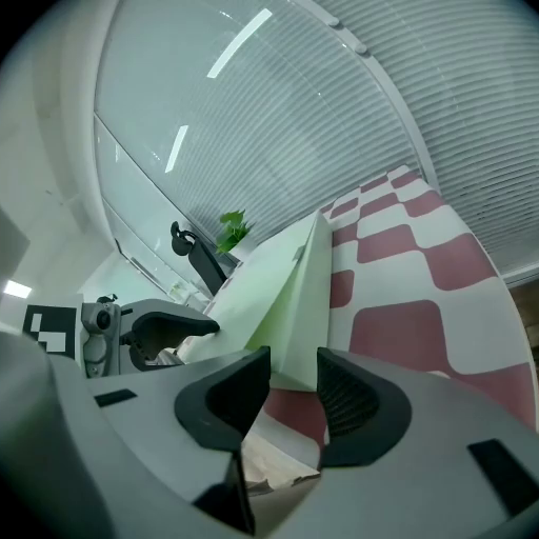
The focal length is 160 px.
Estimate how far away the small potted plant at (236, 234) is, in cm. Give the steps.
Actual size ≈ 17.8 cm
Edge pixels: (236, 211), (236, 258)
Size in the image = 258 - 211 = 47 px
Distance from the camera = focal length × actual size / size in the image = 160 × 17.8 / 47 = 60.6 cm
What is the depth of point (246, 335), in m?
0.143
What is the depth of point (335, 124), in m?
0.365
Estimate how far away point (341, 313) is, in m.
0.182
